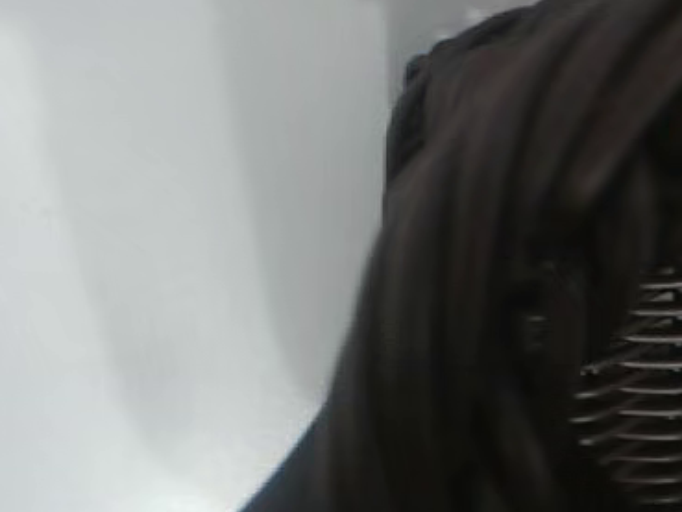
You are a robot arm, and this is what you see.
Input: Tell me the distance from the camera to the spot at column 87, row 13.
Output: Estimated at 17.9 cm.
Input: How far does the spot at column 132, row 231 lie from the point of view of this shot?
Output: 19.6 cm.
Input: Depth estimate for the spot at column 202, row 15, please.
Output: It's 18.3 cm away.
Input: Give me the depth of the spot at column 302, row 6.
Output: About 18.6 cm from the camera.
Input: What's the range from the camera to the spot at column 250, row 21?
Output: Close to 18.5 cm.
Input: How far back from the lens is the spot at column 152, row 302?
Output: The depth is 20.3 cm.
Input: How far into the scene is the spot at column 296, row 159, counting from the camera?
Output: Roughly 19.7 cm from the viewpoint.
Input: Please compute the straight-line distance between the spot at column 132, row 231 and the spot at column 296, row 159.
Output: About 3.5 cm, straight-line.
